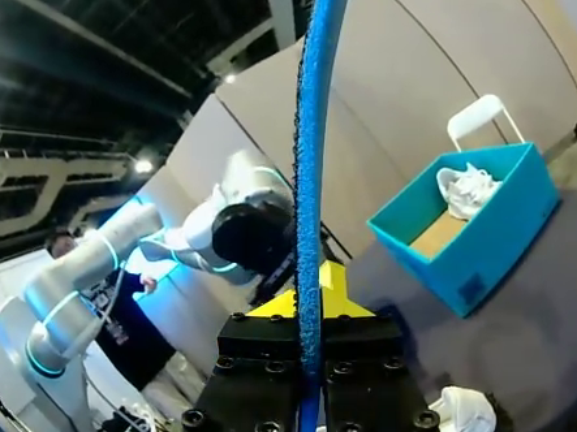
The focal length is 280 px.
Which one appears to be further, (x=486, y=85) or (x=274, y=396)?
(x=486, y=85)

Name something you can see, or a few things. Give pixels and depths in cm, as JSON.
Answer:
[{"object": "insole", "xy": [310, 152], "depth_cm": 7.1}]

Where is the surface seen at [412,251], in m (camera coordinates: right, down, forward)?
(0.199, 0.062, 0.413)

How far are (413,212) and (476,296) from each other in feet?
1.234

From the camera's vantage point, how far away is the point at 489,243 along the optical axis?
1.127 ft

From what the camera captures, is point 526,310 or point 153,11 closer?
point 526,310

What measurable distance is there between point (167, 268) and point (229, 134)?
3.826 ft

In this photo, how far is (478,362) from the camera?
27.6 cm

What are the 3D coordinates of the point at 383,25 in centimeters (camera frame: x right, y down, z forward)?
(63.5, -130.1, 146.6)

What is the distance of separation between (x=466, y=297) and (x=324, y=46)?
0.440 meters

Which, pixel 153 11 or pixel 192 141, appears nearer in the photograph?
pixel 192 141

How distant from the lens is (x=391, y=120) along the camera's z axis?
5.607 feet

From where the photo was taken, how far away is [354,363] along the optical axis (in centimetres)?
7.3

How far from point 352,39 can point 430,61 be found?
570mm

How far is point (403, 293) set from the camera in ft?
1.873

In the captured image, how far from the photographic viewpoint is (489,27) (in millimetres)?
1143

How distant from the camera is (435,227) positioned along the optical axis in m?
0.678

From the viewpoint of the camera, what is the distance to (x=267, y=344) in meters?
0.077
